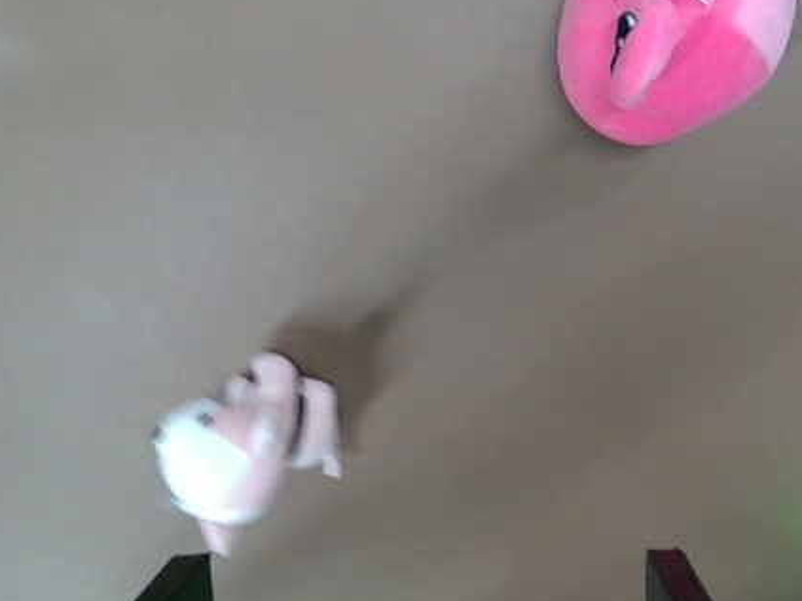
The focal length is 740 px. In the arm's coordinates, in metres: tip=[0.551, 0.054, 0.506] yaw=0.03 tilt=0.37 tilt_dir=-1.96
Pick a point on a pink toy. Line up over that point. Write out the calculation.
Pink toy: at (677, 12)
Going straight down, the gripper lands at: (552, 104)
Gap right in the picture: about 0.079 m
Gap up in the picture: about 0.087 m
Picture right, in the arm's axes = (cos(yaw), sin(yaw)) = (cos(0.03), sin(0.03)) = (1.000, 0.030)
Picture up, in the arm's axes = (-sin(yaw), cos(yaw)) = (-0.030, 1.000)
Move = gap right * picture right + gap up * picture up = 0.079 * (1.000, 0.030) + 0.087 * (-0.030, 1.000) = (0.076, 0.089) m
Target = tip + move = (0.551, 0.054) + (0.076, 0.089) = (0.627, 0.143) m
Length of the move = sqrt(0.076^2 + 0.089^2) = 0.117 m
Lined up to begin with (within 0.02 m)? 0.117 >= 0.02, so no
